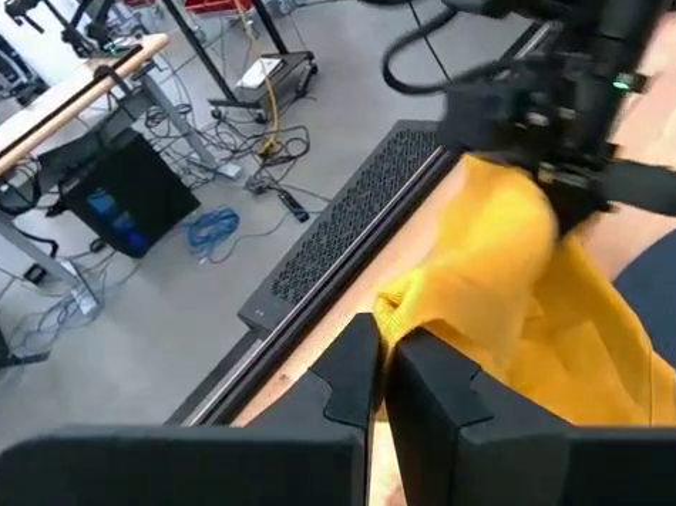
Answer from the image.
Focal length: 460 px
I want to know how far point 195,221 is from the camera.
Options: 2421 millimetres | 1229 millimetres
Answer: 2421 millimetres
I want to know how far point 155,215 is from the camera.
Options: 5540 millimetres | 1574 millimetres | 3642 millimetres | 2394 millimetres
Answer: 2394 millimetres
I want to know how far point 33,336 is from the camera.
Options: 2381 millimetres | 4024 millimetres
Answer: 2381 millimetres
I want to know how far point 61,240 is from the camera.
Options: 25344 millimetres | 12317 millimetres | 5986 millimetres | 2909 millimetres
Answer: 2909 millimetres
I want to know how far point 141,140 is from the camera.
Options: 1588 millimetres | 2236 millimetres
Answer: 2236 millimetres
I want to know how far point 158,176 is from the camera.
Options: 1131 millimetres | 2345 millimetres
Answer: 2345 millimetres
